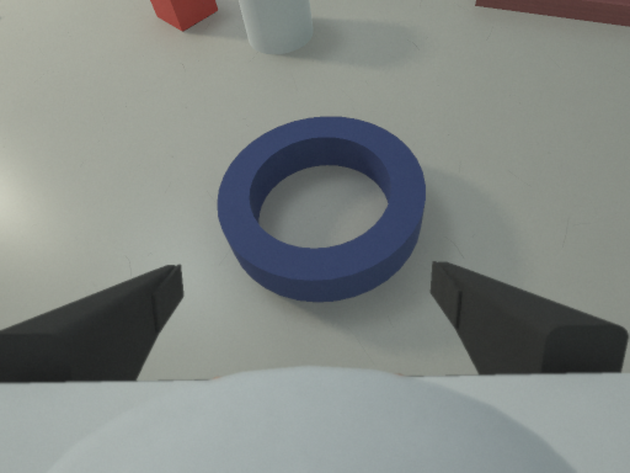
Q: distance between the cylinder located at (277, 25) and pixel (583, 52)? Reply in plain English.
Straight-line distance, the cylinder located at (277, 25) to pixel (583, 52): 21.9 centimeters.
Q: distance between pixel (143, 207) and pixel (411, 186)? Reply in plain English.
Straight-line distance, pixel (143, 207) to pixel (411, 186): 16.3 centimeters.
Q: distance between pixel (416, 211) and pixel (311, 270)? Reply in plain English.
Straight-line distance, pixel (416, 211) to pixel (311, 270): 6.1 centimeters.
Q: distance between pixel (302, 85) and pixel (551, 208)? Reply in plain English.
Straight-line distance, pixel (302, 85) to pixel (551, 208): 18.7 centimeters.
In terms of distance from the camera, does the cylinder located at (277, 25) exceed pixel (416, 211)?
Yes
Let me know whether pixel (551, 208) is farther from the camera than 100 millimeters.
Yes
